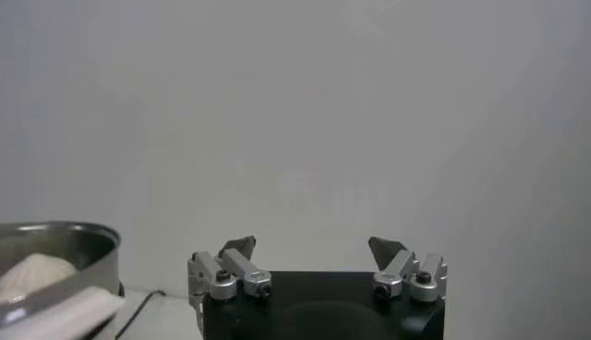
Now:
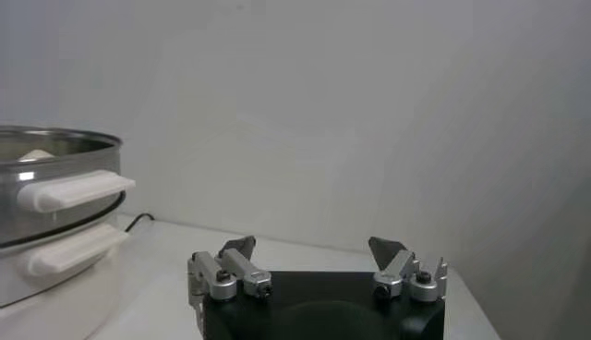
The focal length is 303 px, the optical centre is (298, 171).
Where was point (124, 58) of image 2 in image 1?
[130, 132]
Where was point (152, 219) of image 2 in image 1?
[164, 295]
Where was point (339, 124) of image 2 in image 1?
[353, 189]
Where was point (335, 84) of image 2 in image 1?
[345, 148]
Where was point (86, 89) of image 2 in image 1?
[95, 164]
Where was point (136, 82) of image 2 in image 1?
[142, 155]
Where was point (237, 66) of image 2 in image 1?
[242, 134]
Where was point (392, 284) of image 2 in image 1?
on the gripper
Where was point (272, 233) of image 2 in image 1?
hidden
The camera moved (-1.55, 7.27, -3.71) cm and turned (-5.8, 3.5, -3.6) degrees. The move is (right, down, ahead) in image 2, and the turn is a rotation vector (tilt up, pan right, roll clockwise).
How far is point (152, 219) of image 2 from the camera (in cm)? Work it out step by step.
In image 1: (164, 295)
Lens distortion: small
Without the rotation = (164, 295) rotated by (5.8, -3.5, 3.6) degrees = (140, 255)
Disparity in y = 255 - 219 = 36 px
Pixels from centre = 255 - 171 = 84 px
Depth = (focal length · move down - pixels from centre · move ahead) / disparity = (303 · 7.27 - 84 · (-3.71)) / 36 = (2202.81 - (-311.64)) / 36 = 2514.45 / 36 = 69.8 cm
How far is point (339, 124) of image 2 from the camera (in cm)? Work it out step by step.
In image 1: (353, 189)
Lens distortion: small
Without the rotation = (353, 189) rotated by (5.8, -3.5, 3.6) degrees = (334, 161)
Disparity in y = 161 - 124 = 37 px
Pixels from centre = 161 - 171 = -10 px
Depth = (focal length · move down - pixels from centre · move ahead) / disparity = (303 · 7.27 - (-10) · (-3.71)) / 37 = (2202.81 - 37.1) / 37 = 2165.71 / 37 = 58.5 cm
